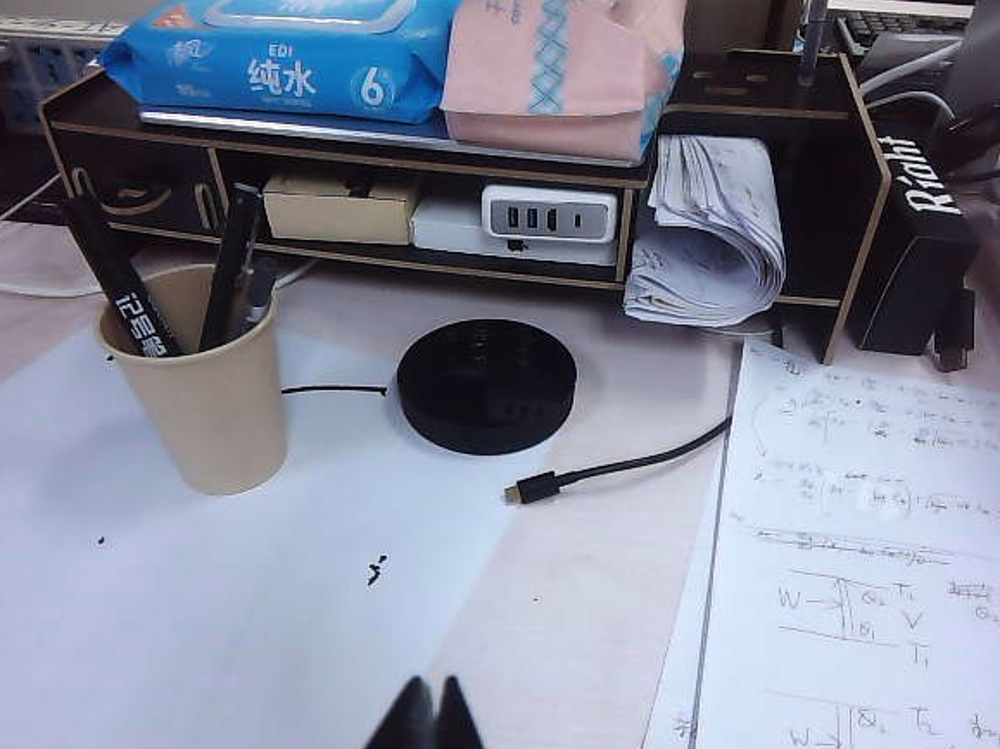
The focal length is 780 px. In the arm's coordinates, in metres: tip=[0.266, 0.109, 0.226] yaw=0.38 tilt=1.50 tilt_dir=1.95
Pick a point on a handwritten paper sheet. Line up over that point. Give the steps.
Handwritten paper sheet: at (881, 575)
Where the gripper would land: below the picture
Error right in the picture ≈ 0.169 m
Error up in the picture ≈ 0.183 m
Picture right, in the arm's axes = (cos(yaw), sin(yaw)) = (cos(0.38), sin(0.38)) = (0.929, 0.371)
Picture up, in the arm's axes = (-sin(yaw), cos(yaw)) = (-0.371, 0.929)
Move = error right · picture right + error up · picture up = 0.169 · (0.929, 0.371) + 0.183 · (-0.371, 0.929) = (0.089, 0.233) m
Target = tip + move = (0.266, 0.109) + (0.089, 0.233) = (0.355, 0.342) m
Distance to move = √(0.089² + 0.233²) = 0.249 m
Lined up to begin with (within 0.02 m)? 0.249 ≥ 0.02, so no
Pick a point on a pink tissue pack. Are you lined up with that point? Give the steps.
Pink tissue pack: at (569, 56)
Where the gripper would land: below the picture
Error right in the picture ≈ 0.028 m
Error up in the picture ≈ 0.367 m
Picture right, in the arm's axes = (cos(yaw), sin(yaw)) = (cos(0.38), sin(0.38)) = (0.929, 0.371)
Picture up, in the arm's axes = (-sin(yaw), cos(yaw)) = (-0.371, 0.929)
Move = error right · picture right + error up · picture up = 0.028 · (0.929, 0.371) + 0.367 · (-0.371, 0.929) = (-0.110, 0.351) m
Target = tip + move = (0.266, 0.109) + (-0.110, 0.351) = (0.156, 0.460) m
Distance to move = √((-0.110)² + 0.351²) = 0.368 m
Lined up (within 0.02 m)? 0.368 ≥ 0.02, so no
